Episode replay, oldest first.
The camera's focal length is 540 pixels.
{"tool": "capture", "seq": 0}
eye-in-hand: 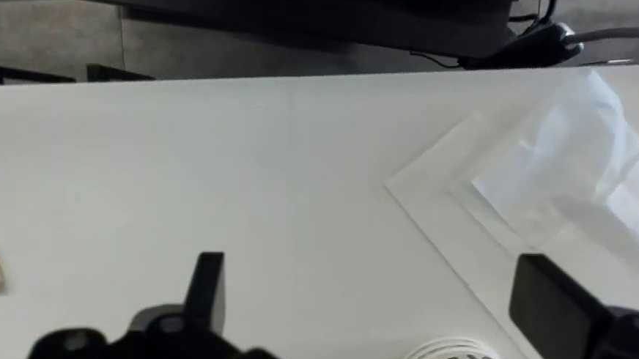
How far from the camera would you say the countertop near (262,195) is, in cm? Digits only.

38.8

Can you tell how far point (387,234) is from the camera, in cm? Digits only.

39.7

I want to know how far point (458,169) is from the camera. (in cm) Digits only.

39.4

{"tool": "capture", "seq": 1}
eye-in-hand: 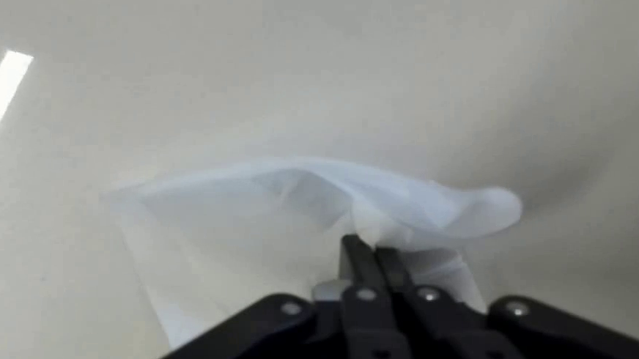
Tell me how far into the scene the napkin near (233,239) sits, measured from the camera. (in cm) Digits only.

17.4

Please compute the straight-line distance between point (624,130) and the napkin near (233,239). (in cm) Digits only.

12.4

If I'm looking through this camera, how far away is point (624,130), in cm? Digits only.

17.2

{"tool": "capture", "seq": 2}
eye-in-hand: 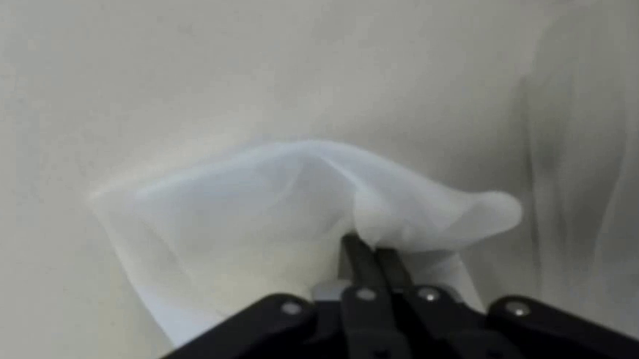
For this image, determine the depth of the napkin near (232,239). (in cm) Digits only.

16.7

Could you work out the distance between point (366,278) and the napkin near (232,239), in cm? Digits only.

4.9

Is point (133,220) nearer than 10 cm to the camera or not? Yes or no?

no

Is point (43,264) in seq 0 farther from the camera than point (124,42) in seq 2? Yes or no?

yes

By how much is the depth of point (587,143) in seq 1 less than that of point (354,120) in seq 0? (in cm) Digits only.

21.4

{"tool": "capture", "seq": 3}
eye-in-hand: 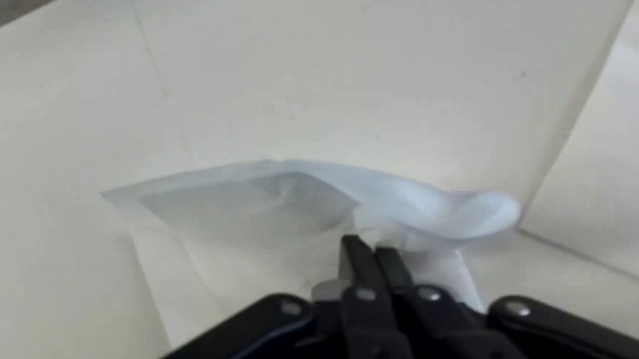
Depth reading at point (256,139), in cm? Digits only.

17.7

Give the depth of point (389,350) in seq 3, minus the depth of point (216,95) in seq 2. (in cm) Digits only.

-5.8

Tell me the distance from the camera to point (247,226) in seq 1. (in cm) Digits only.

17.3

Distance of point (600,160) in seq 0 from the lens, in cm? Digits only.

39.9

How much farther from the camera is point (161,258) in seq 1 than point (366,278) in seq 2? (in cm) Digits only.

3.7

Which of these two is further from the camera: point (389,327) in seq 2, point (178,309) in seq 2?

point (178,309) in seq 2

